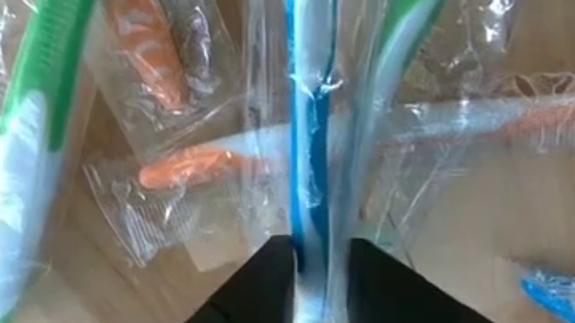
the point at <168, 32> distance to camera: 0.11 meters
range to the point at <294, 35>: 0.09 meters
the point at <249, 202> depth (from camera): 0.12 meters
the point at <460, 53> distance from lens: 0.11 meters
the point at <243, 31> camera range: 0.11 meters
